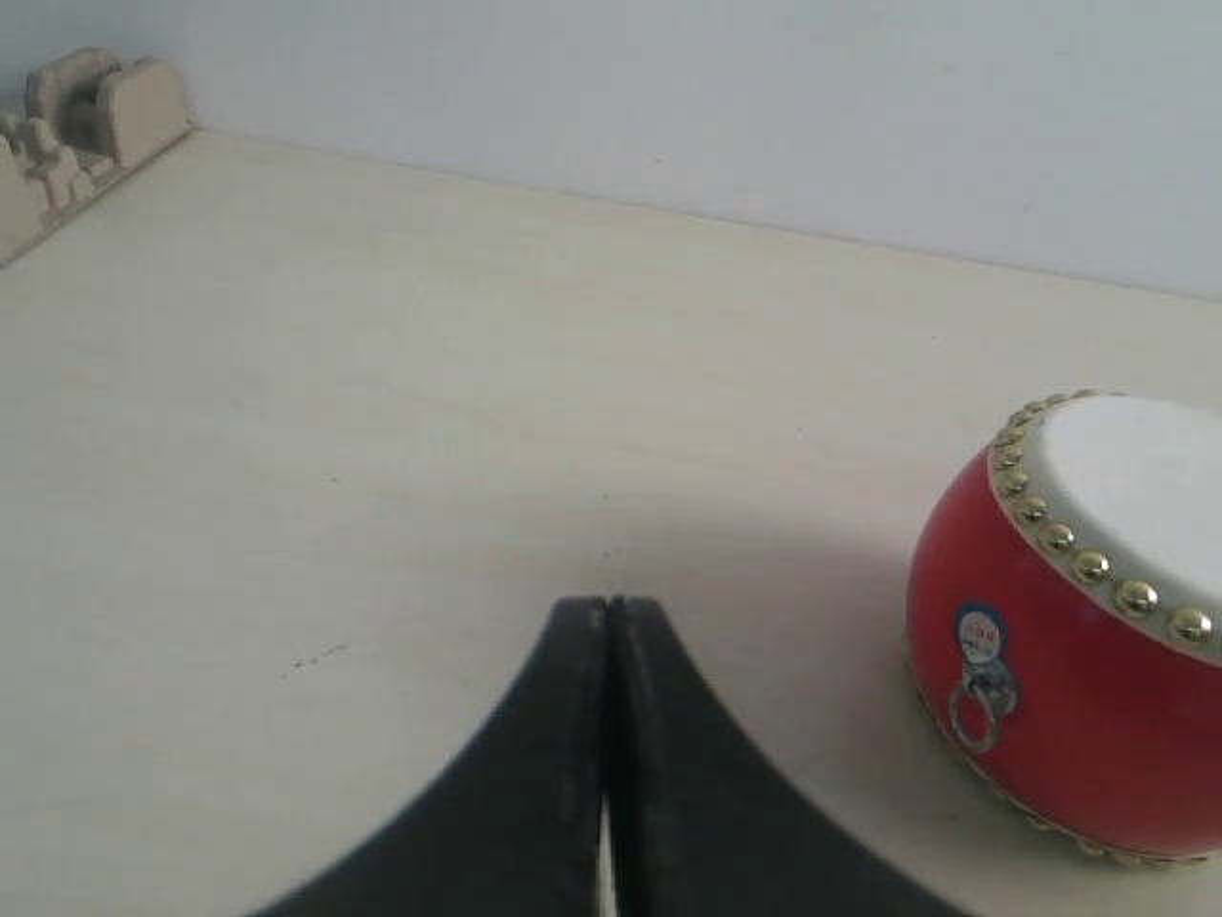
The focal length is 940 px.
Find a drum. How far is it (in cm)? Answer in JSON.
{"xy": [1079, 660], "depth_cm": 25.9}
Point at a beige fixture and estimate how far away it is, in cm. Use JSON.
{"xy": [77, 125], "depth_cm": 59.7}
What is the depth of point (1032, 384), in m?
0.539
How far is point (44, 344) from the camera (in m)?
0.452
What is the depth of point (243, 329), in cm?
48.4
